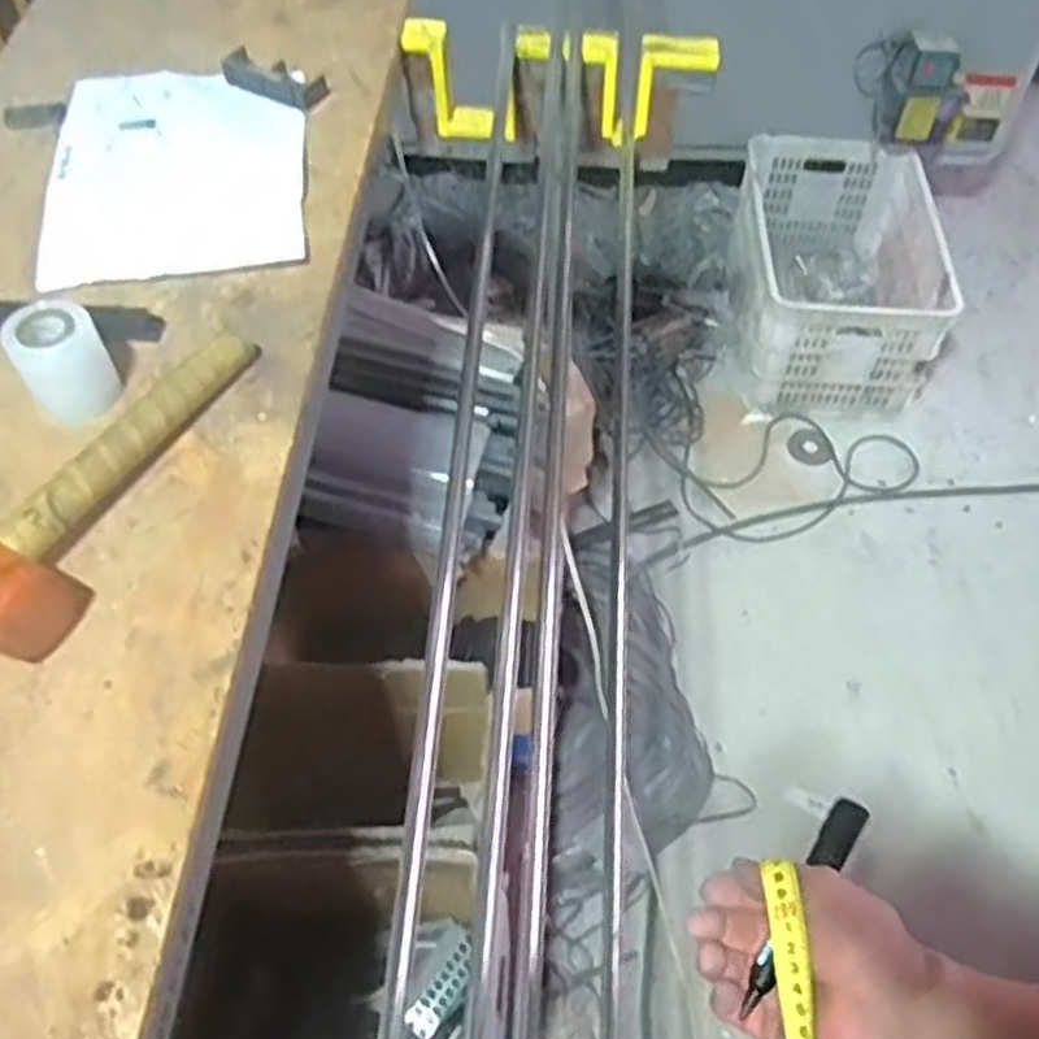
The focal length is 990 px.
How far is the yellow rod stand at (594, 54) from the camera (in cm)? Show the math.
Edges: (399, 46), (719, 68)
Physical size ~ 35.0 cm
Size in pixels = sqrt((719 - 399)**2 + (68 - 46)**2) = 321 px
Depth = focal length * physical size / size in pixels = 990 * 35.0 / 321 = 107.9 cm
